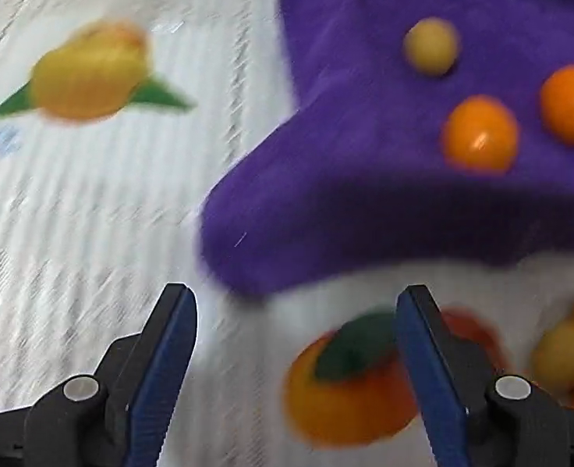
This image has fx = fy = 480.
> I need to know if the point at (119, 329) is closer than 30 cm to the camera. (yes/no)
Yes.
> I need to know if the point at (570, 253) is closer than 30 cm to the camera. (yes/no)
Yes.
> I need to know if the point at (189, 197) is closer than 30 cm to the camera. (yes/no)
Yes.
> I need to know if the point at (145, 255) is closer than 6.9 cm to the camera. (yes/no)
No.
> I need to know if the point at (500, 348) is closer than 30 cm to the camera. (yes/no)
Yes.
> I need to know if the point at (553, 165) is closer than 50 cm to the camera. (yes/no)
Yes.
